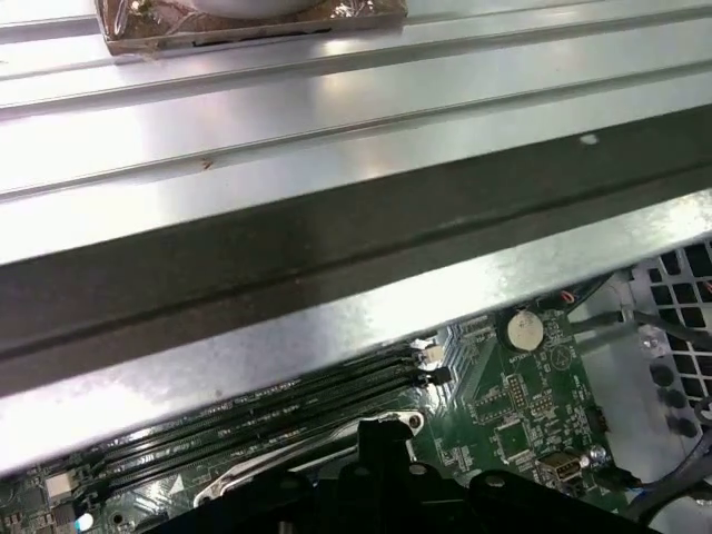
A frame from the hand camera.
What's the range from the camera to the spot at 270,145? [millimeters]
Its depth is about 227 millimeters.
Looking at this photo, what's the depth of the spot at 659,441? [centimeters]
25 centimeters.
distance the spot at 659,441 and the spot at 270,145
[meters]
Somewhere around 0.27 meters.
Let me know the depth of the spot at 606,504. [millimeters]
219 millimeters.
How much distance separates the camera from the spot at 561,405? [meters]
0.22 meters or so.
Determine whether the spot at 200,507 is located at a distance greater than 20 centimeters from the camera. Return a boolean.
False
